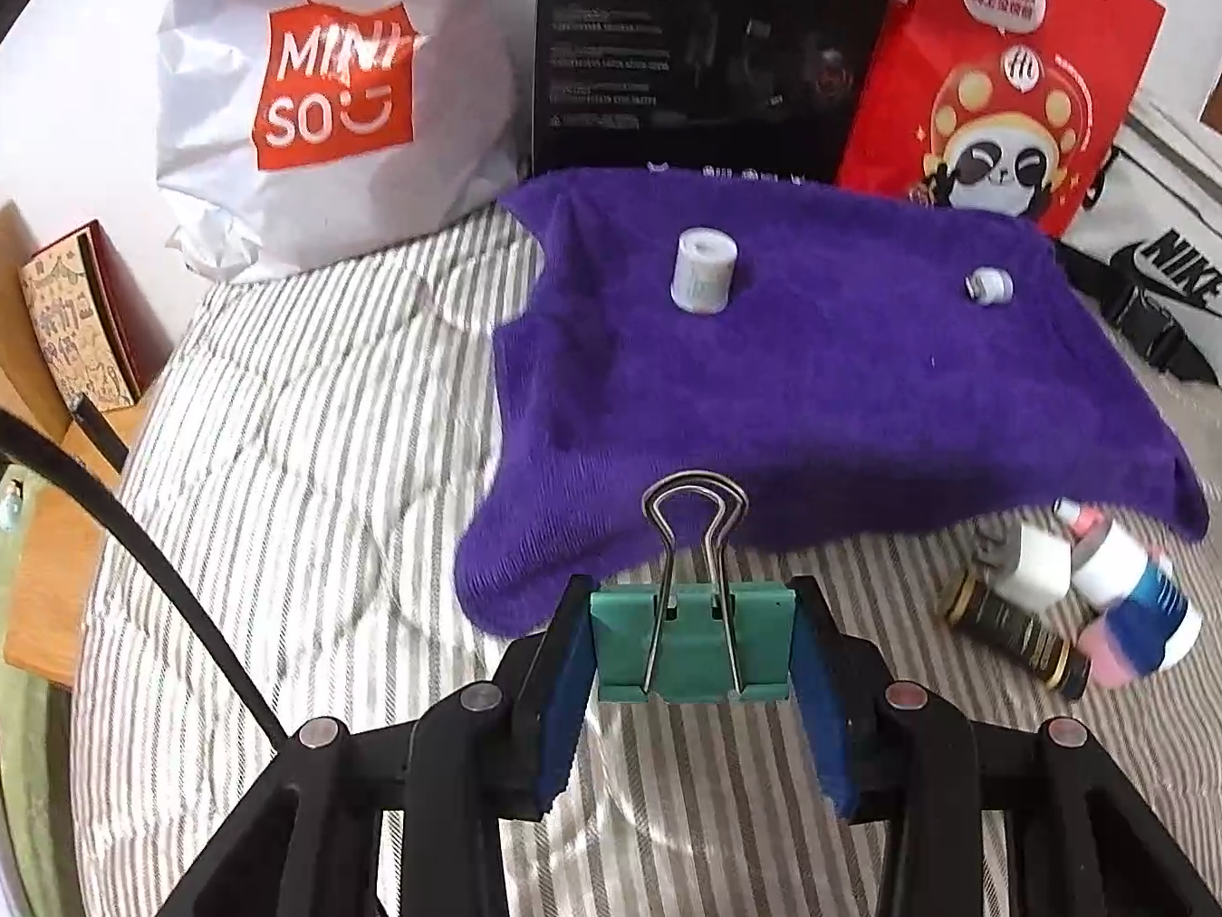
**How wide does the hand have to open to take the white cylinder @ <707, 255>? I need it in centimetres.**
2.7

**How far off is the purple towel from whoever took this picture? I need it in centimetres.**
25.4

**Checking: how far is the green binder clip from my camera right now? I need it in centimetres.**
10.7

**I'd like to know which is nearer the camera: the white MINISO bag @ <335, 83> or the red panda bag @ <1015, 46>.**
white MINISO bag

